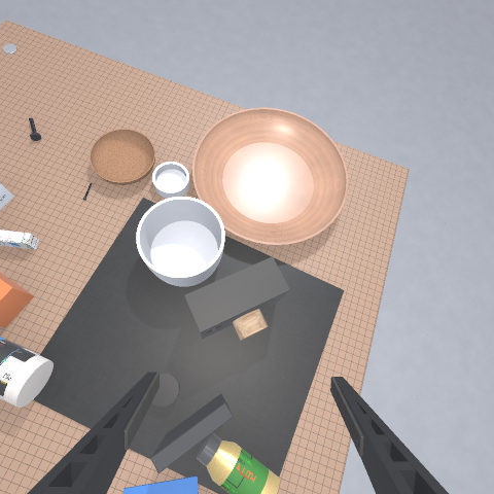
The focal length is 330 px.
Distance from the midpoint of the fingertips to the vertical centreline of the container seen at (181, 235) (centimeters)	16.6
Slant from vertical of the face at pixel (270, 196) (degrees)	90
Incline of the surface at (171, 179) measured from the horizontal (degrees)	0
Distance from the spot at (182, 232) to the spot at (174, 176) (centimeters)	9.4
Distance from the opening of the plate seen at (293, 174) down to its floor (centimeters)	2.9
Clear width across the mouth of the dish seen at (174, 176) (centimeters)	4.5
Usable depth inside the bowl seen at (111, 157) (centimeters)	2.2
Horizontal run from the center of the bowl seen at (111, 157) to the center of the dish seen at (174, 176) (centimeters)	7.7
